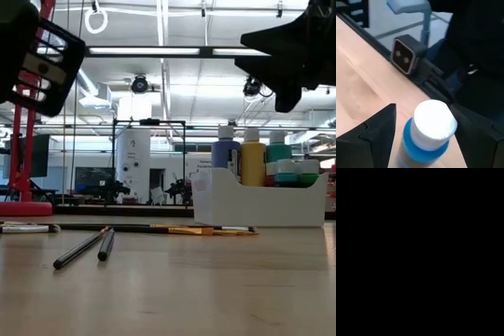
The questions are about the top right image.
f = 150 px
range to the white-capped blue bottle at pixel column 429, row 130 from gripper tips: 0.026 metres
